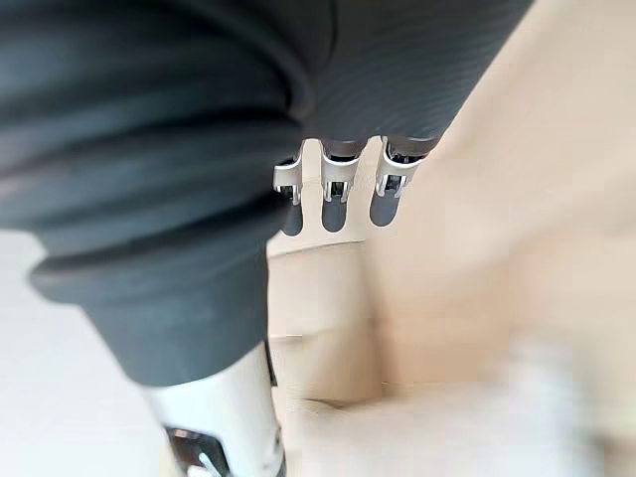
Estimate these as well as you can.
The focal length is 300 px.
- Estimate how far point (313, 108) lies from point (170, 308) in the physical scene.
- Around 5.6cm.
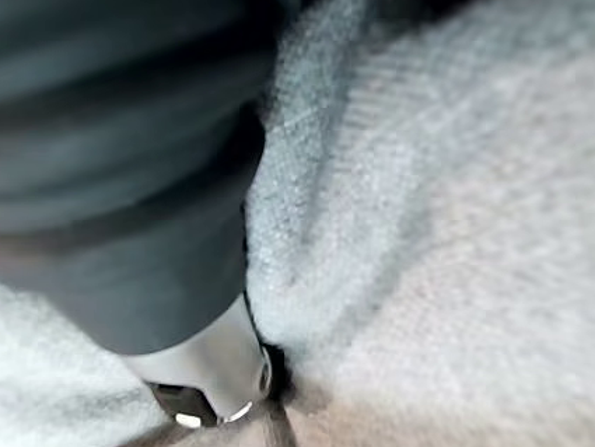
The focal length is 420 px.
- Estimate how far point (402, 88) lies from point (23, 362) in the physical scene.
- Around 8.8cm.
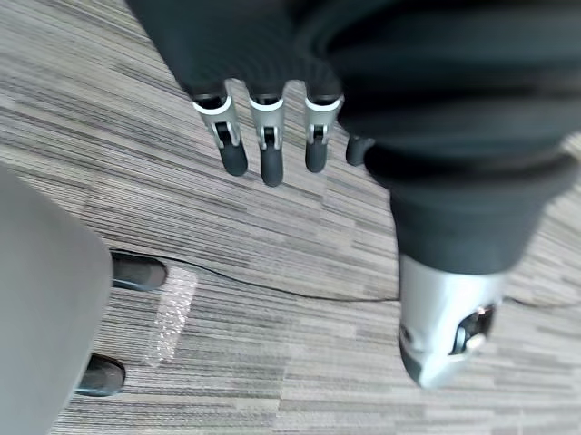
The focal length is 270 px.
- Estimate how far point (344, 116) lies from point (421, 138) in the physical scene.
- Around 1.8cm.
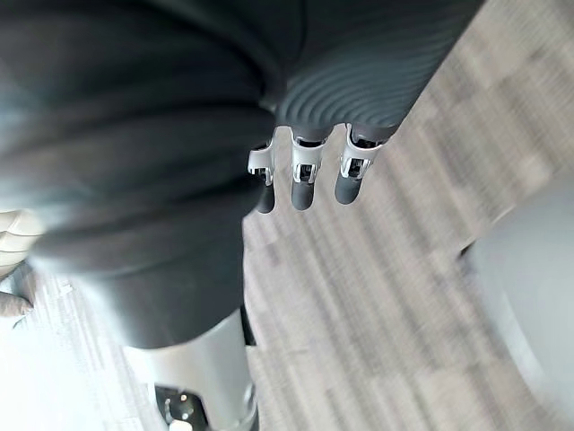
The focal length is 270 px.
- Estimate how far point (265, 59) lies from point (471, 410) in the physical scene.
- Around 66.9cm.
